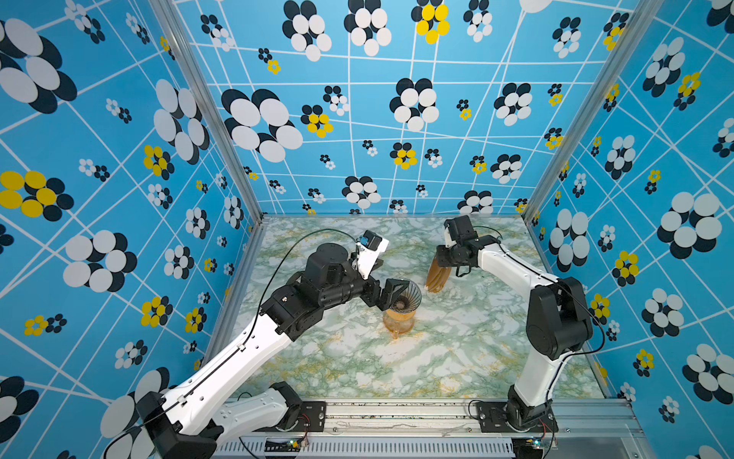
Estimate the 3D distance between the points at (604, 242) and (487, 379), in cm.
54.4
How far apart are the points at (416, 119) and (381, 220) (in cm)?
43.2
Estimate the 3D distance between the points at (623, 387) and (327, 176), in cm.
114.2
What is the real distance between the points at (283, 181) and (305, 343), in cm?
63.5
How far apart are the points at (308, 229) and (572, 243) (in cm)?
100.0
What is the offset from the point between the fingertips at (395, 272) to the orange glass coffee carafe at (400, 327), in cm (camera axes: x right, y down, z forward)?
3.3, 20.4, 25.1
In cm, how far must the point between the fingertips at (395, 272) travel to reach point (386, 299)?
10.4
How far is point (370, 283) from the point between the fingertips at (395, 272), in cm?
10.7
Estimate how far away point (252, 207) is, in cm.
121.2
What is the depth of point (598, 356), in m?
0.887
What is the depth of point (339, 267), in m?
0.489
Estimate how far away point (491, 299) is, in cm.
97.7
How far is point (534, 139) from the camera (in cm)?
99.4
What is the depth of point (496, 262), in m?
0.626
